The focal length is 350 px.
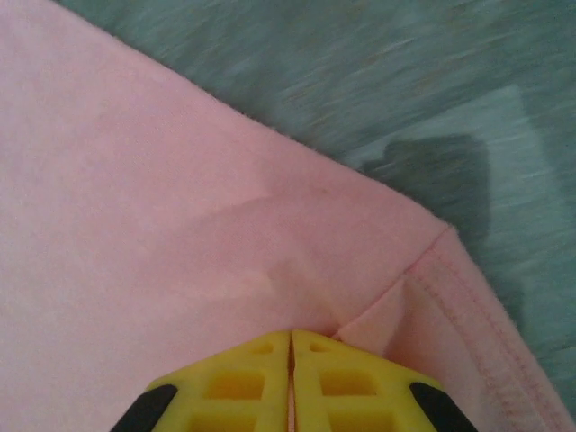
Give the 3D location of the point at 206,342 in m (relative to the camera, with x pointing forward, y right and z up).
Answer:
(0.101, -0.025, -0.037)

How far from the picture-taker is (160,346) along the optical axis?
0.11m

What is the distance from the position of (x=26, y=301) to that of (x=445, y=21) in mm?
154

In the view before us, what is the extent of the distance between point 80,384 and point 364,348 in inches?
3.88

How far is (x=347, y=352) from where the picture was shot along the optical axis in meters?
0.08

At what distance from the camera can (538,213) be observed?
7.6 cm

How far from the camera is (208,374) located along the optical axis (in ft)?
0.22

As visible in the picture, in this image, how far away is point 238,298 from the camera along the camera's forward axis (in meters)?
0.10

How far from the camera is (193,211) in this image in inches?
3.81

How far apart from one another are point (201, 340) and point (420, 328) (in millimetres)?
61

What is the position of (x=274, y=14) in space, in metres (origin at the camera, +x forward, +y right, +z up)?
(0.091, -0.004, 0.052)

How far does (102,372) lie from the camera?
0.377 feet

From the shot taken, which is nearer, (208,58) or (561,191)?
(561,191)

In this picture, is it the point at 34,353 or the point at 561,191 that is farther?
the point at 34,353

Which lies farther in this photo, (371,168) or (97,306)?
(97,306)

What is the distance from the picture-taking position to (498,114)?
0.08 metres

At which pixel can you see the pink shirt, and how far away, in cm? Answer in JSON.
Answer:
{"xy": [135, 180], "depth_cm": 10.3}
